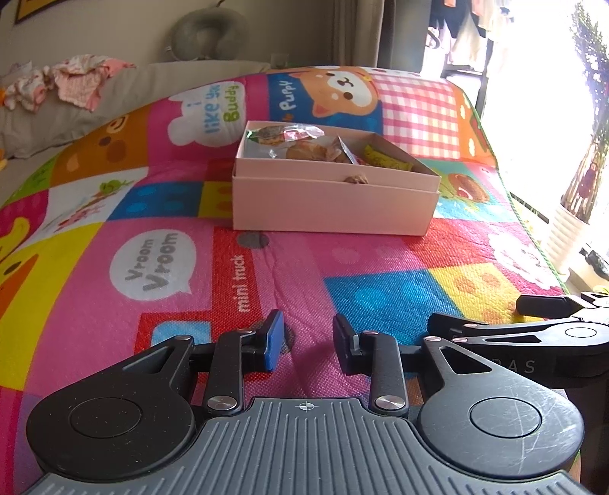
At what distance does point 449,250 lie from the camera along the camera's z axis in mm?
271

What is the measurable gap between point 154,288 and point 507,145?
2.735 m

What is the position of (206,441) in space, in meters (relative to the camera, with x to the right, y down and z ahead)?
(-0.021, 0.039, 0.047)

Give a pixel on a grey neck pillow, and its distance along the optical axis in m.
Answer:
(209, 34), 0.869 m

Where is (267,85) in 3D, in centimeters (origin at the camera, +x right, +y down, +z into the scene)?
(-6.8, -27.8, 41.5)

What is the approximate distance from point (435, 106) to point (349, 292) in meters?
0.484

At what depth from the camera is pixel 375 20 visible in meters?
0.635

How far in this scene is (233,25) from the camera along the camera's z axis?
2.829ft

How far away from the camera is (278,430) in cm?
5.2

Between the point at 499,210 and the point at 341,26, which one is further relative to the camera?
the point at 341,26

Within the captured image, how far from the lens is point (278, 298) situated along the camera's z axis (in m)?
0.187

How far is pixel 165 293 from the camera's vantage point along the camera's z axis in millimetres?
171

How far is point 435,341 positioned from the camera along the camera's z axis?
0.088 metres

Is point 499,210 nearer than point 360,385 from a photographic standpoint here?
No

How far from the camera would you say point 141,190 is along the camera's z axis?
0.977 feet

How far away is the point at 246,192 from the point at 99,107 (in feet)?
3.467

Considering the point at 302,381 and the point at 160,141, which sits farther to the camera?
the point at 160,141

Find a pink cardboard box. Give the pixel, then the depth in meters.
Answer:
[335, 205], 0.249 meters

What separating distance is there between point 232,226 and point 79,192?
1.031 ft
